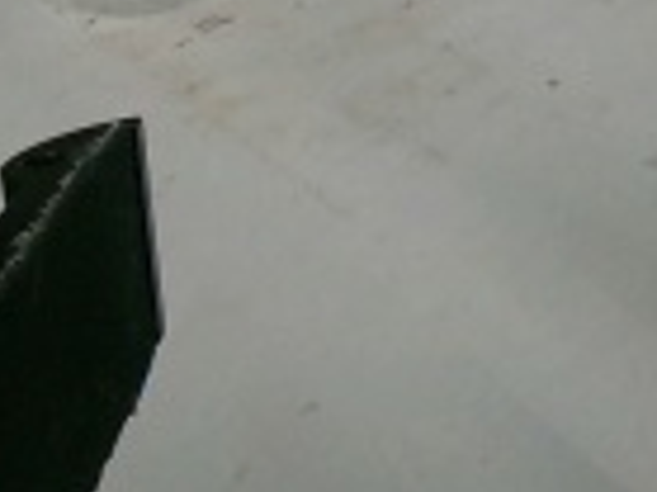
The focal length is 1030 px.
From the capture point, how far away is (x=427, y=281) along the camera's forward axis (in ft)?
0.57

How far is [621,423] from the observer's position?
15.0cm

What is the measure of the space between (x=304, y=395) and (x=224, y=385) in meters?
0.01

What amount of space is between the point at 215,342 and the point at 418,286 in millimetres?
35

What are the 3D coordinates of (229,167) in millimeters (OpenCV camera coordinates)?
(-19, -16, 204)

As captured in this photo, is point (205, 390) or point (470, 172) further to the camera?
point (470, 172)

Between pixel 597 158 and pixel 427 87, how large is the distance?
42mm

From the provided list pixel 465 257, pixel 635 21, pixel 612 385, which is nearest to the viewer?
pixel 612 385

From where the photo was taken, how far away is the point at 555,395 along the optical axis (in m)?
0.15

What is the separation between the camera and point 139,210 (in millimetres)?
103

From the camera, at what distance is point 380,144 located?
203mm

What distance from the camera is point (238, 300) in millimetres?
178

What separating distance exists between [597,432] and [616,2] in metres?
0.12

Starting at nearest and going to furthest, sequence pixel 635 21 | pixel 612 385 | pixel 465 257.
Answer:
1. pixel 612 385
2. pixel 465 257
3. pixel 635 21

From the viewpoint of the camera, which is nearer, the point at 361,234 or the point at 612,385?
the point at 612,385

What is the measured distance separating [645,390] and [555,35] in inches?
3.84

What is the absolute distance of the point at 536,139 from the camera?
198 millimetres

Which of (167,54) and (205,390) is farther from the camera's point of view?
(167,54)

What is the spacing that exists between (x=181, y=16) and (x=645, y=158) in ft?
0.39

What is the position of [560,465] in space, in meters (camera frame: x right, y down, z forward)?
(0.033, 0.031, 0.146)

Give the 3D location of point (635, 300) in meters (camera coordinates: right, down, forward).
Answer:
(0.050, 0.009, 0.165)

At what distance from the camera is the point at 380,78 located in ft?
0.72

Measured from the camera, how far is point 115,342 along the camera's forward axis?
0.310 feet
